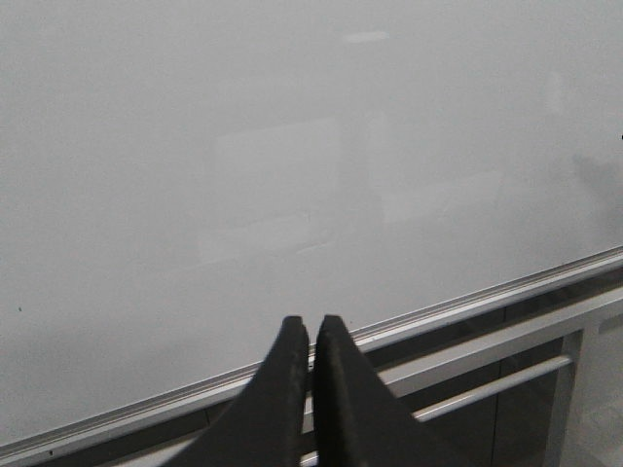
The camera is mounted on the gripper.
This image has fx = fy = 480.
The spot at pixel (449, 266) lies at roughly 349 millimetres from the camera.
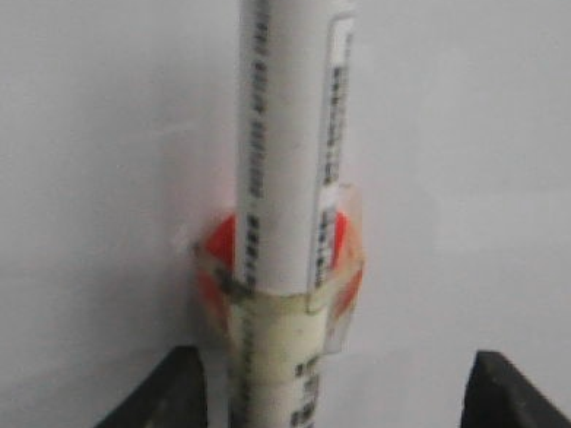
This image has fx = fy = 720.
The spot at pixel (503, 281) lies at roughly 148 millimetres from the camera.
